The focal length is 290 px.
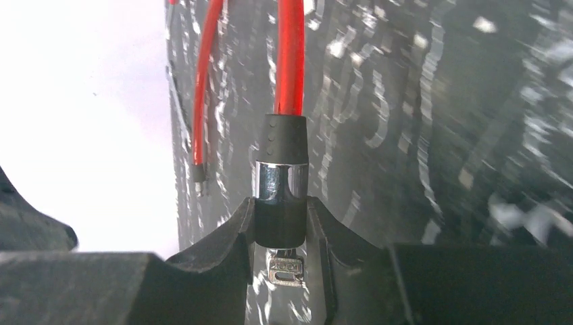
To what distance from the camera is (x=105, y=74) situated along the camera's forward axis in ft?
1.78

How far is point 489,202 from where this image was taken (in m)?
0.12

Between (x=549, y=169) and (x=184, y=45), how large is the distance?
0.46 meters

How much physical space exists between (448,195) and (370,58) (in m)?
0.08

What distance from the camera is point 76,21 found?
1.646 ft

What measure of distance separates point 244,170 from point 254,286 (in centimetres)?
12.6

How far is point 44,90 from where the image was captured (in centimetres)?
49.9

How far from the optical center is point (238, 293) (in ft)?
0.26

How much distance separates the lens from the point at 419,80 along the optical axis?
13.7 cm

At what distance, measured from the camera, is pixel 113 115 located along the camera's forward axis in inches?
22.12

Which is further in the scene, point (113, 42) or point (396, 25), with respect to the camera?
point (113, 42)

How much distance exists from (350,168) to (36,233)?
0.608ft

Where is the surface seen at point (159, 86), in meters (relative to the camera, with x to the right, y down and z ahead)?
(-0.260, -0.162, 0.597)

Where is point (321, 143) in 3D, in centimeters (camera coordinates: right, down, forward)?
(2.3, -1.5, 20.0)

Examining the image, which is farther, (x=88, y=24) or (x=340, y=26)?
(x=88, y=24)

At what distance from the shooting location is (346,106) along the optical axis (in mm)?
177

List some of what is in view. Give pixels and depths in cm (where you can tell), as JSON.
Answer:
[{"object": "tiny silvery metal key", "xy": [285, 269], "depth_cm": 13.5}, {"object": "red cable loop lock", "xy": [290, 61]}]

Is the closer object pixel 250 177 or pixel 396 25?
pixel 396 25
